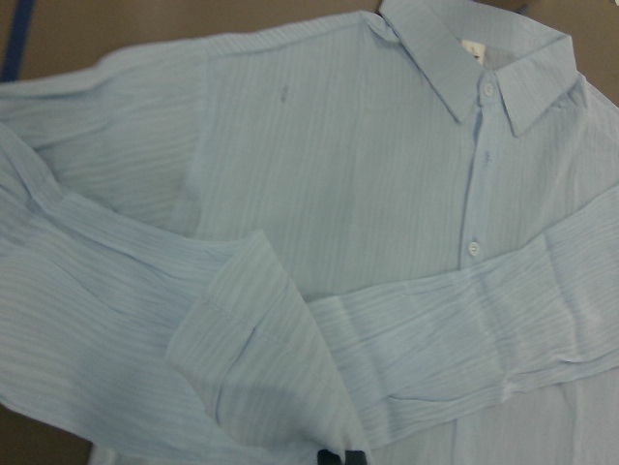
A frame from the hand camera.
Question: Depth estimate for the surface at (x=613, y=449), please. [cm]
Answer: 42.8 cm

Question: What depth would a depth sensor at the camera report for the surface at (x=395, y=377) in cm?
Answer: 34.2 cm

Question: Compute the depth of the surface at (x=21, y=84) in camera coordinates. [cm]
Answer: 27.9 cm

